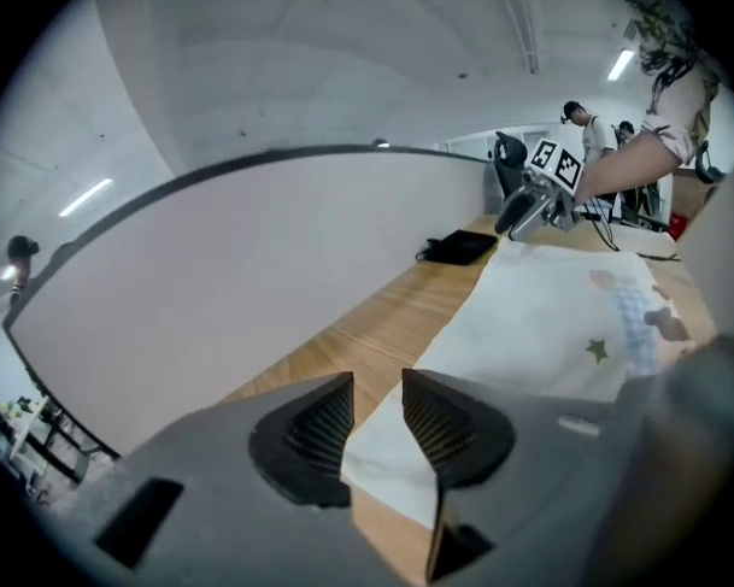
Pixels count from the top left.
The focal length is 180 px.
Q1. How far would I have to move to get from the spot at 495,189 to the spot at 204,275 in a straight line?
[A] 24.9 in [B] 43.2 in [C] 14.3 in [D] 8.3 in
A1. B

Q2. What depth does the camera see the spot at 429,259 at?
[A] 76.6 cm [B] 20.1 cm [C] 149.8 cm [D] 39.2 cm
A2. D

